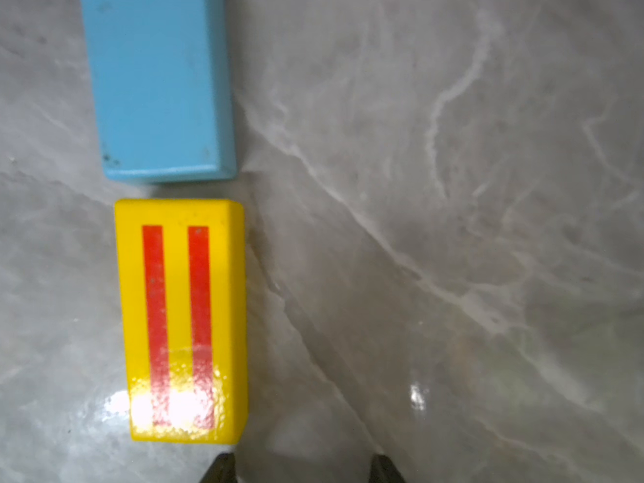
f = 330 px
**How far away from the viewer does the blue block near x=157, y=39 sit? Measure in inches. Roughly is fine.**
~3 inches

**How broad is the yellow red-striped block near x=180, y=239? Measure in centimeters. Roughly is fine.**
~3 centimeters

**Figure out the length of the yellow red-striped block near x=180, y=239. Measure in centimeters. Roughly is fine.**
~6 centimeters

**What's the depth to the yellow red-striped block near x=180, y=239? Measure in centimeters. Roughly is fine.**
~8 centimeters

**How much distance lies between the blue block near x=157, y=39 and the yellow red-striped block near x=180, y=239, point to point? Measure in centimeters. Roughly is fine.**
~4 centimeters

